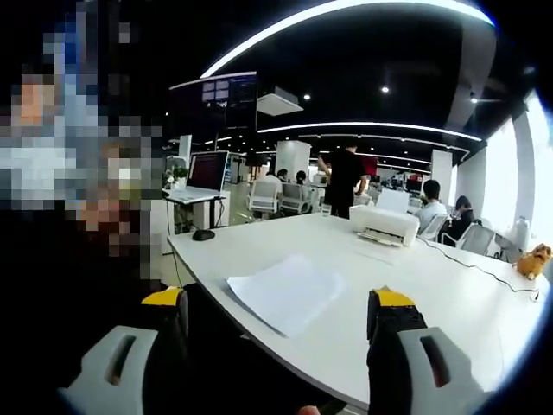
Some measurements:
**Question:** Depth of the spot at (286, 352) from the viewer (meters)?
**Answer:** Maybe 0.239 m.

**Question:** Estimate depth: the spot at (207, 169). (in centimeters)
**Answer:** Around 99.4 cm.

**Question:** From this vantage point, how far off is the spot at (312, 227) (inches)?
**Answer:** Roughly 40.3 in.

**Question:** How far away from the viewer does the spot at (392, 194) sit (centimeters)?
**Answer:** Roughly 107.0 cm.

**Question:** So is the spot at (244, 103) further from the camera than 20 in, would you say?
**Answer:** Yes

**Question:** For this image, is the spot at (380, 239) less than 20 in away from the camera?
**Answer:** No

